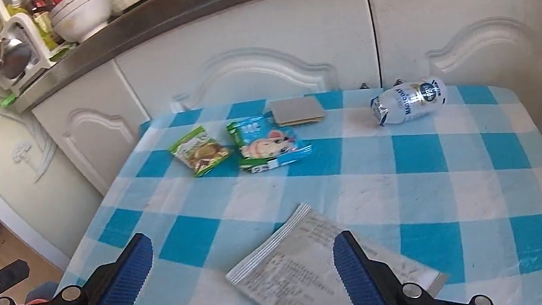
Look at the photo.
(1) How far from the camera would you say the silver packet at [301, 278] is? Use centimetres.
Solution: Approx. 18.7 cm
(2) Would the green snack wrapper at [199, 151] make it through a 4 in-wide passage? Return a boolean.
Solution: True
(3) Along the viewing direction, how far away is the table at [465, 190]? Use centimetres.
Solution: Approx. 19.1 cm
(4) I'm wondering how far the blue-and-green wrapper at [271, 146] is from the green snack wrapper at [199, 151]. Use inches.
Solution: Approx. 3.6 in
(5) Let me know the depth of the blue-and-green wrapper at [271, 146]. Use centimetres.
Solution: Approx. 30.0 cm
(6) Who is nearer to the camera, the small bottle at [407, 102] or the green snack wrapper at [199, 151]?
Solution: The small bottle
